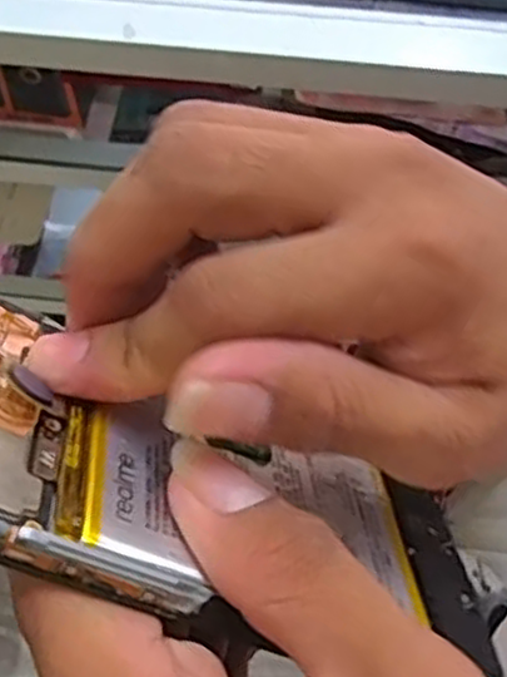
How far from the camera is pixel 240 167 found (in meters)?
0.169

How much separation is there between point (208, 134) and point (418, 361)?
0.066 meters

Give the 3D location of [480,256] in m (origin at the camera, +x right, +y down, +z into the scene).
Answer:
(0.047, -0.017, 0.178)

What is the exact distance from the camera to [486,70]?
417mm

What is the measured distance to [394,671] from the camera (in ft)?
0.493

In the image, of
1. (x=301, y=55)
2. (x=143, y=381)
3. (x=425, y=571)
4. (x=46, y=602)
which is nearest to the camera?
(x=46, y=602)

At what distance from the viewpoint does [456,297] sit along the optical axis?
0.175 meters

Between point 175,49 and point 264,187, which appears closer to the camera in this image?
point 264,187

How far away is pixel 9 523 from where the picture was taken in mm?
152

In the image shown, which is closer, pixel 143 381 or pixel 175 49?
pixel 143 381

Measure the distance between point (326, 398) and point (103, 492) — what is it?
0.159 ft

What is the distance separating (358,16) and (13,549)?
353mm

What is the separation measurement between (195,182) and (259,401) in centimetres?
4.5

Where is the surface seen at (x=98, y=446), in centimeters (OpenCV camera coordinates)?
(-3.3, 2.3, 17.9)

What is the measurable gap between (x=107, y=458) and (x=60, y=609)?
3.3 centimetres

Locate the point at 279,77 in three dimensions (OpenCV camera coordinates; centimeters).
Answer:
(1.3, -13.4, 43.1)

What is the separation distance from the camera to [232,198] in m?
0.170

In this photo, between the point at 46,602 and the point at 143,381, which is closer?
the point at 46,602

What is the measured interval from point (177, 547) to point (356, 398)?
0.153 feet

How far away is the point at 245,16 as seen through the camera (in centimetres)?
42.7

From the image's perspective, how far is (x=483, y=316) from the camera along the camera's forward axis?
0.587 feet

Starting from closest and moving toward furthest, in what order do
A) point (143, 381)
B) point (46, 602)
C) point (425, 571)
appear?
point (46, 602) → point (143, 381) → point (425, 571)

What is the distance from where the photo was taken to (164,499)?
17.7cm
